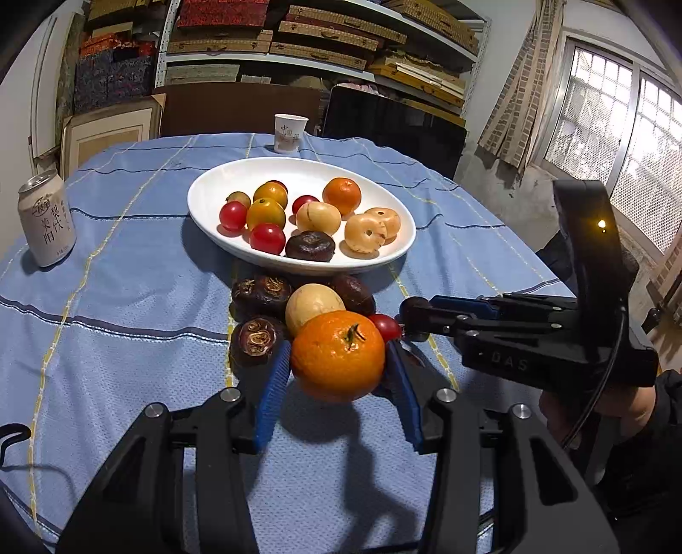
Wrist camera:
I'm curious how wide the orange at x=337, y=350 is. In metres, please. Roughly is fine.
Roughly 0.04 metres
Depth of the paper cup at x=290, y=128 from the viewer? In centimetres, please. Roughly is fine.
Roughly 47 centimetres
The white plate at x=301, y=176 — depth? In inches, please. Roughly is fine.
Roughly 14 inches
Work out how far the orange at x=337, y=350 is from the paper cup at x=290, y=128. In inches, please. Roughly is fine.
Roughly 20 inches
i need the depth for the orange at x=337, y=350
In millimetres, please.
Roughly 104 millimetres
